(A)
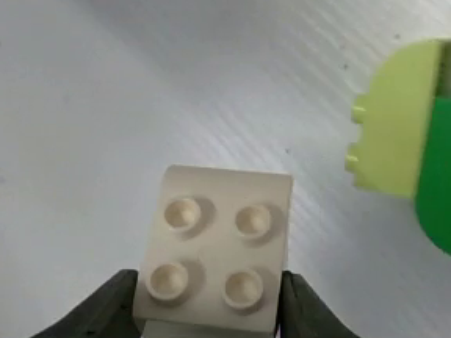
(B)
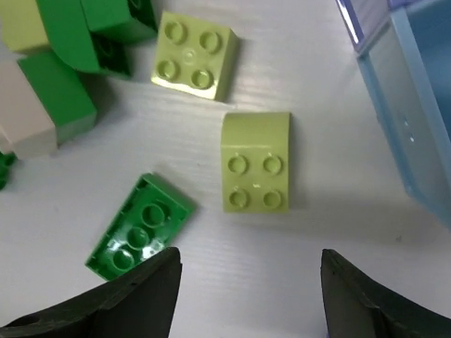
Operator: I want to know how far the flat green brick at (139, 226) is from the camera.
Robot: 7.7 inches
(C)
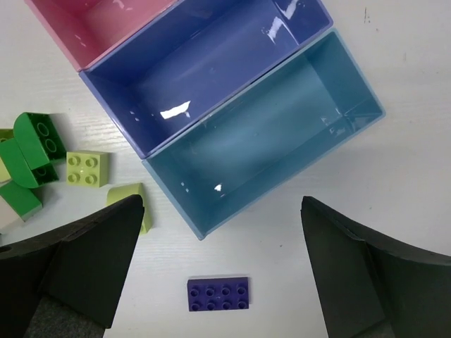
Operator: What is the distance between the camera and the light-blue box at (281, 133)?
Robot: 10.6 inches
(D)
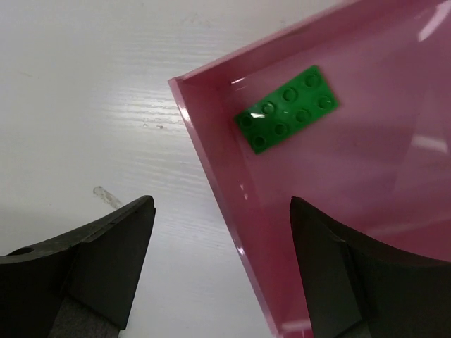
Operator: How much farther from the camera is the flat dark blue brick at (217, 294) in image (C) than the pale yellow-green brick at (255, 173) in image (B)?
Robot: 4.7 inches
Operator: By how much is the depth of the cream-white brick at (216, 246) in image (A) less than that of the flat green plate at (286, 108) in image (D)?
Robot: 2.0 inches
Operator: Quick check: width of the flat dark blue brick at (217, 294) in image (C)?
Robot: 1.4 inches
